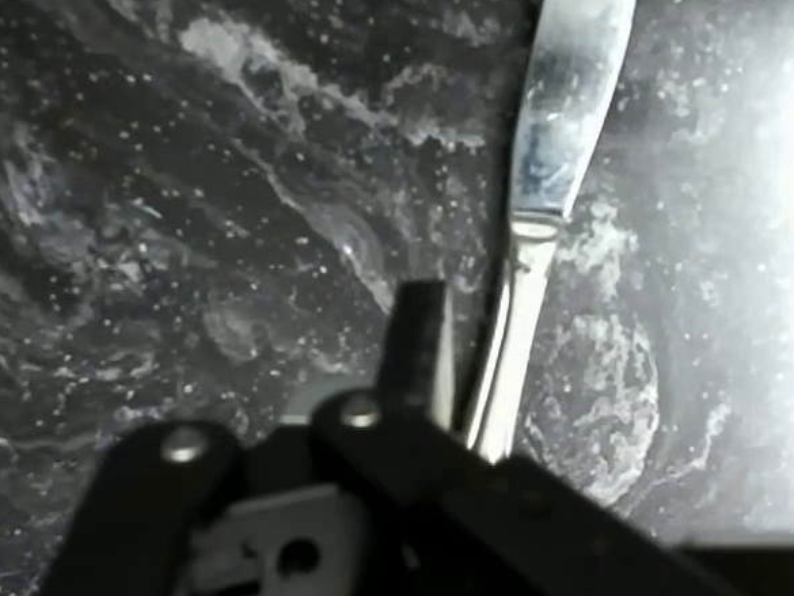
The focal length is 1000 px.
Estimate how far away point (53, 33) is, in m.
0.202
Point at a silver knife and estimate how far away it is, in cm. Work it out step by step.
Location: (587, 6)
Edges: (525, 86), (609, 102)
Size in the image = √((609 - 525)² + (102 - 86)²) = 86 px
Actual size ≈ 2.0 cm
Depth = focal length × actual size / size in the image = 1000 × 2.0 / 86 = 23.3 cm
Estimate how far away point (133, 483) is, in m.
0.101
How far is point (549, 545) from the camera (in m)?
0.087
